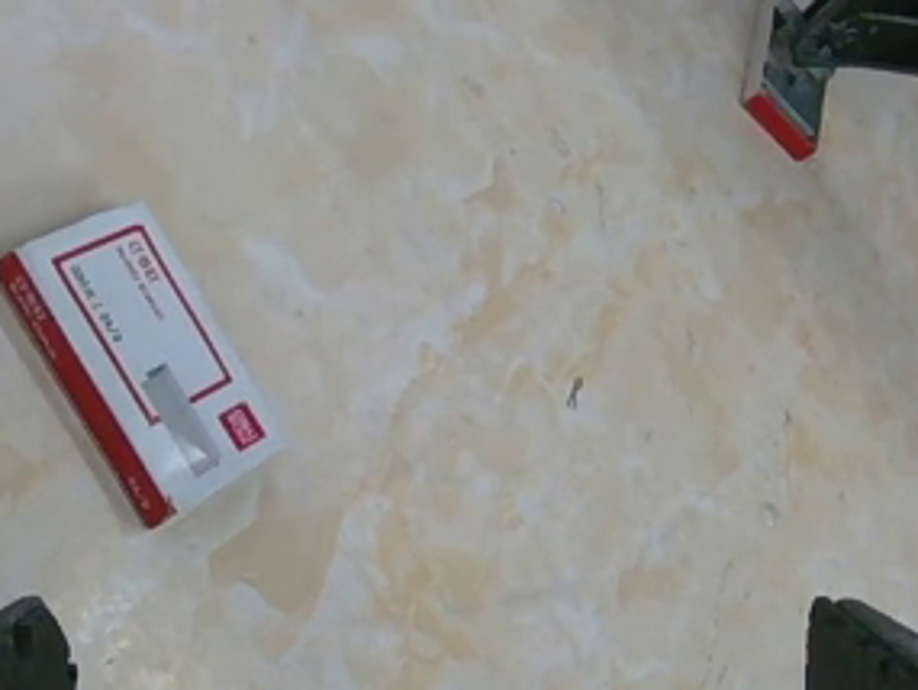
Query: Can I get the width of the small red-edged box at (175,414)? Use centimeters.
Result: 3.8 cm
